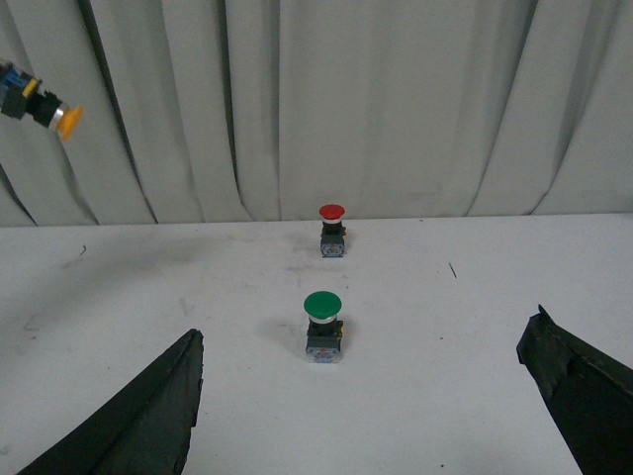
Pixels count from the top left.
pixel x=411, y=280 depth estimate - 21.7 inches
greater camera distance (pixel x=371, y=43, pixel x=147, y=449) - pixel x=371, y=43
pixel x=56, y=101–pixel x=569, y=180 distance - 28.3 inches
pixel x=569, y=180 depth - 25.5 inches
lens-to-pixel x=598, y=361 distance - 3.1 inches
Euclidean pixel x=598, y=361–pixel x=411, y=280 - 18.9 inches
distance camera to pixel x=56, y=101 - 14.4 inches
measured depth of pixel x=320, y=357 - 16.5 inches
